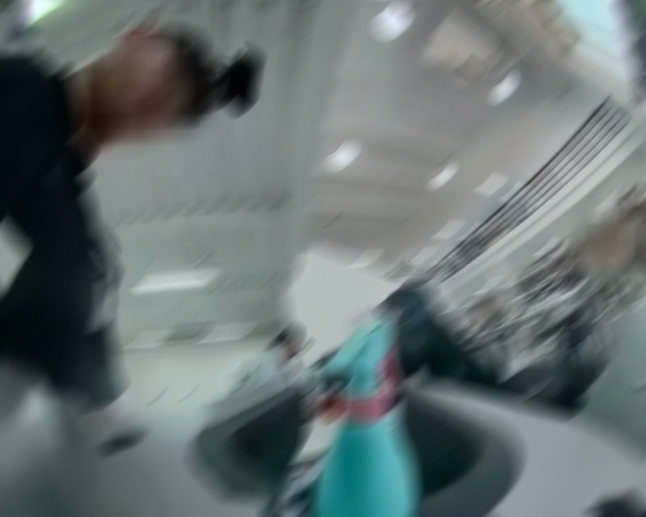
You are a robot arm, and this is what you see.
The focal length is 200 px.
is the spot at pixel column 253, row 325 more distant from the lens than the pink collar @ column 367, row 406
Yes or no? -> Yes.
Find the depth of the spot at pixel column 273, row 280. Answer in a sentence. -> The spot at pixel column 273, row 280 sits about 3.85 meters away.
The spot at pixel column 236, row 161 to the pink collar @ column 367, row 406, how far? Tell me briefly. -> About 2.07 meters.
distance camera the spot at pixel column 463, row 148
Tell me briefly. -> 4.99 meters, roughly.
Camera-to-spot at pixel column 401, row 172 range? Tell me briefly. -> 5.70 meters.
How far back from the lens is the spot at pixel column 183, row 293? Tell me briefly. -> 3.57 meters from the camera.
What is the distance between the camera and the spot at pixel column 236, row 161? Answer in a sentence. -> The camera is 1.72 meters from the spot at pixel column 236, row 161.
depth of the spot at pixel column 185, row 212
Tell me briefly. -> About 2.02 meters.
